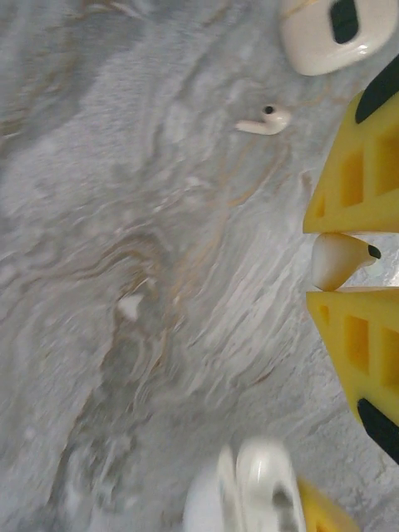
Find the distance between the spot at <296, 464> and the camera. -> 256 mm
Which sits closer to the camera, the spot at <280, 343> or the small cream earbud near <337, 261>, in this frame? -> the small cream earbud near <337, 261>
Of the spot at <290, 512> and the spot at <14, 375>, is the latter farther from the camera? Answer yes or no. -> yes
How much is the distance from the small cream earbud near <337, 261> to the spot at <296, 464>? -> 240 mm
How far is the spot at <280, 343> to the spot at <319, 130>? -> 141 mm
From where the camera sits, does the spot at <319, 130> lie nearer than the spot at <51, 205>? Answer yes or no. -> yes
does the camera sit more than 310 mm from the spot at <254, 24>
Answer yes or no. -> no
